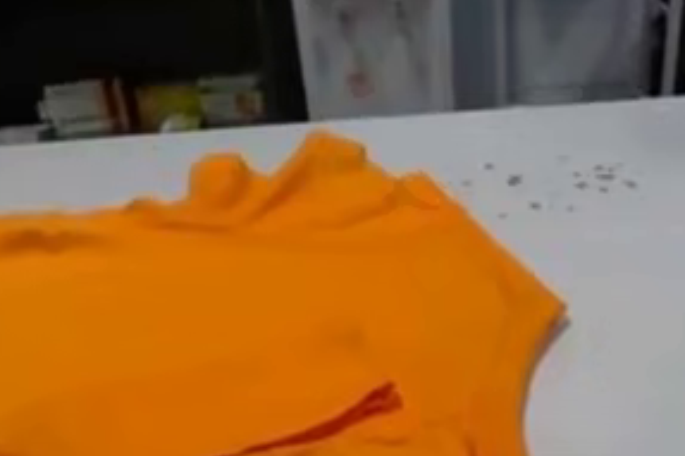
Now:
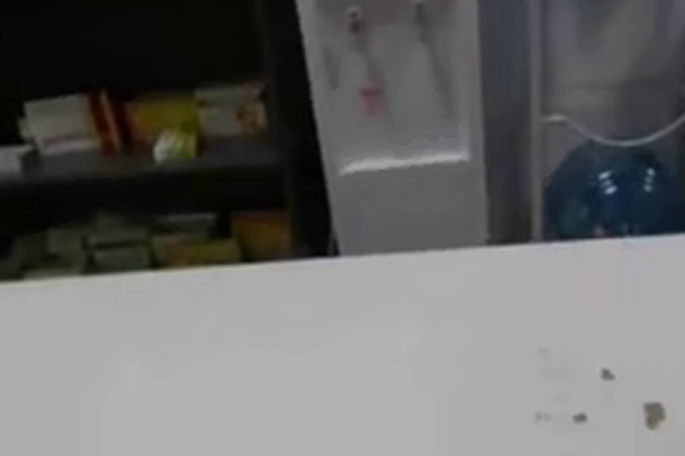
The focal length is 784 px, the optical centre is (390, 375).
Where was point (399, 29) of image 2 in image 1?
[381, 21]
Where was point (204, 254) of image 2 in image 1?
hidden
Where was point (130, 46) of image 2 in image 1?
[140, 39]
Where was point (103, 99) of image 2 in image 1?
[116, 85]
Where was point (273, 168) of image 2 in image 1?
hidden
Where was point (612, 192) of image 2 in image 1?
hidden
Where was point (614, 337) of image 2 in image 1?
[497, 150]
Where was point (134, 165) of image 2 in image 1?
hidden
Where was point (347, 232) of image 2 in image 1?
hidden
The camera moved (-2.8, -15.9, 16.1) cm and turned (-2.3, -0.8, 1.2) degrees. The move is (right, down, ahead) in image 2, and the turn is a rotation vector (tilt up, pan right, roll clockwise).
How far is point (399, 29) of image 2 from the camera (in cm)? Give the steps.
Match in image 1: (381, 21)
Lens distortion: small
With the camera's turn undone = (381, 21) rotated by (2.3, 0.8, -1.2) degrees = (384, -17)
Shift in y = -17 - 29 = -46 px
Pixels from centre = -17 - 375 = -392 px
Depth = (focal length · move down - pixels from centre · move ahead) / shift = (784 · (-15.9) - (-392) · 16.1) / (-46) = (-12465.6 - (-6311.2)) / (-46) = -6154.4 / (-46) = 133.8 cm
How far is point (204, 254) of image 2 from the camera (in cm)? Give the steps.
Match in image 1: hidden, so can't triangulate
Depth by eye ≈ 182.5 cm
